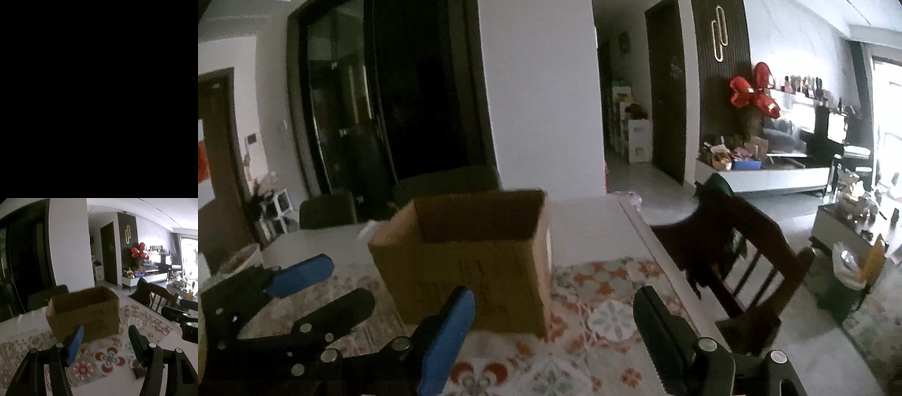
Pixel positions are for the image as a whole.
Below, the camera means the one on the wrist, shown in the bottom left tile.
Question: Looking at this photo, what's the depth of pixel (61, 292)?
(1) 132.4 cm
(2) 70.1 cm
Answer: (2) 70.1 cm

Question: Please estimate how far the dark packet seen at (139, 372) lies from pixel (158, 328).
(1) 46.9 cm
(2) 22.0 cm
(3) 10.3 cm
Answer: (2) 22.0 cm

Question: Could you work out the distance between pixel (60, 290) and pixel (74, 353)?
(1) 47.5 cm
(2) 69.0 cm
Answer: (2) 69.0 cm

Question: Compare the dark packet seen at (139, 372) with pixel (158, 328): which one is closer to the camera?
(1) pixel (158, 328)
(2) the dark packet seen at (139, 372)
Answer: (2) the dark packet seen at (139, 372)

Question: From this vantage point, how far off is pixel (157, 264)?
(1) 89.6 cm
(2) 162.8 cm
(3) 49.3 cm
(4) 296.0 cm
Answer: (4) 296.0 cm

